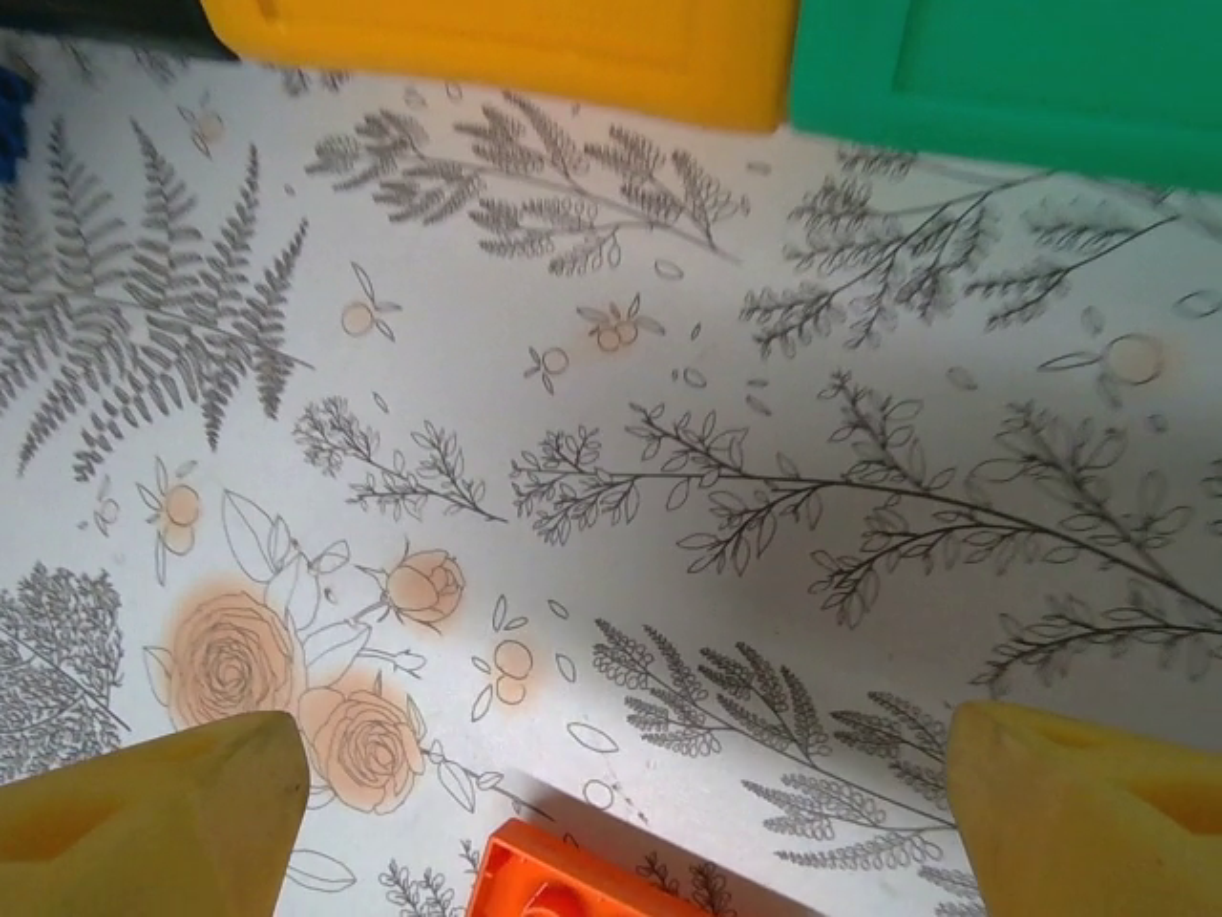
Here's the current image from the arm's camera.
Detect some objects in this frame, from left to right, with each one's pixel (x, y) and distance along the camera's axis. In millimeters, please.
orange plastic block: [724, 63], 118 mm
green plastic bin: [1125, 88], 100 mm

